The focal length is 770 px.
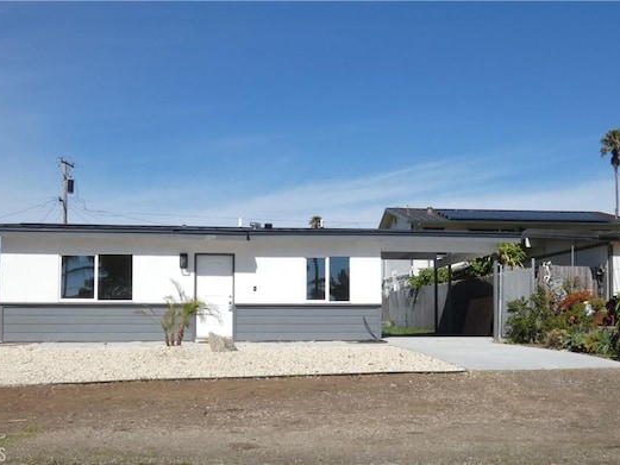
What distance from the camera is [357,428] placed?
30.6 ft

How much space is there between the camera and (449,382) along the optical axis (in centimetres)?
1270

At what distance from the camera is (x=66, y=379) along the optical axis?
12523 millimetres

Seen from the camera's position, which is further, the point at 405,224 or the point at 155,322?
the point at 405,224

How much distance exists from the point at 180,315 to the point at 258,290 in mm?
2525

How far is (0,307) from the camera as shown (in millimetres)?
18779

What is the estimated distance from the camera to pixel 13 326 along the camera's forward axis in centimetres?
1879

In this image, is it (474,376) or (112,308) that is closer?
(474,376)

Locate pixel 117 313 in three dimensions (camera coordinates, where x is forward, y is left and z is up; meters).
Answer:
(19.07, 4.77, -2.00)

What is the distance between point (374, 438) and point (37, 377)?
21.5 feet

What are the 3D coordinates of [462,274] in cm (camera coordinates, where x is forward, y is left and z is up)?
(2904, -575, -157)

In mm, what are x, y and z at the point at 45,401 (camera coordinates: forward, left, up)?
(11054, 3787, -2423)

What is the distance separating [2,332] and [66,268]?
6.97 ft

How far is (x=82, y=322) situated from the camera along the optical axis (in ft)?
62.2

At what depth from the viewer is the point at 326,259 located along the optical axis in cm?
1973

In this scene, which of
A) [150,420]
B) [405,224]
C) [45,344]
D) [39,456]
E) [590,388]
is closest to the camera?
[39,456]

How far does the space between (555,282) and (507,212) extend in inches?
609

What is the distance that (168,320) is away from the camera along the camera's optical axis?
17.4 m

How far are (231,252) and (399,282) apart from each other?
21.8m

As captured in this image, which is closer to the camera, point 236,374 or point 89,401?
point 89,401

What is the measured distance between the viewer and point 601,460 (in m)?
7.86

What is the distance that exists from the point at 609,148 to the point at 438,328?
31.1 metres

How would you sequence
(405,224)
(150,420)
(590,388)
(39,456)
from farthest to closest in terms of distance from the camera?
(405,224) → (590,388) → (150,420) → (39,456)
